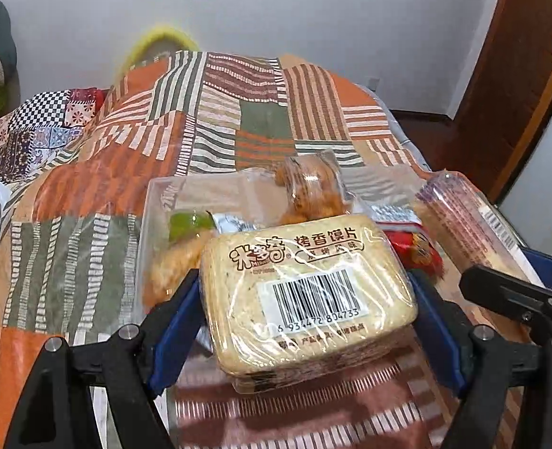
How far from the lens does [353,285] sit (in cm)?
10.0

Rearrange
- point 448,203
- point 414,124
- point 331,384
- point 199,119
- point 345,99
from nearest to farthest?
point 448,203 < point 331,384 < point 199,119 < point 345,99 < point 414,124

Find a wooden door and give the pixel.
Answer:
[535, 30]

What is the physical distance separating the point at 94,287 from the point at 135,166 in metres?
0.201

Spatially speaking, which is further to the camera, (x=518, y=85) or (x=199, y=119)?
(x=518, y=85)

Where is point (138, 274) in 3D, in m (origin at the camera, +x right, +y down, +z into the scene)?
(-0.088, 0.033, 0.170)

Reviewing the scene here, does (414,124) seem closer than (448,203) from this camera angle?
No

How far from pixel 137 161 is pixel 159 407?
0.322 m

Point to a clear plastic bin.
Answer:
(155,211)

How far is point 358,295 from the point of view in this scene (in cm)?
9.8

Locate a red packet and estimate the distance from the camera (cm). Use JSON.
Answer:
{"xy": [416, 248], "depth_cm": 18.9}

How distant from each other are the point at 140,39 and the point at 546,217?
6.784ft

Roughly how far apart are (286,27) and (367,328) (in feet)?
5.186

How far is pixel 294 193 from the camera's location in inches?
8.03

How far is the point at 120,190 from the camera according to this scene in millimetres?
287

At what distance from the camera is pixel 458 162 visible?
5.887 feet

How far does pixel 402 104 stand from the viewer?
185.2cm

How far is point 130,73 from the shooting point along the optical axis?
59.8 cm

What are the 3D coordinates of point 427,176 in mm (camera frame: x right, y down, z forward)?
(230, -71, 400)

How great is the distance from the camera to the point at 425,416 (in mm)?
167
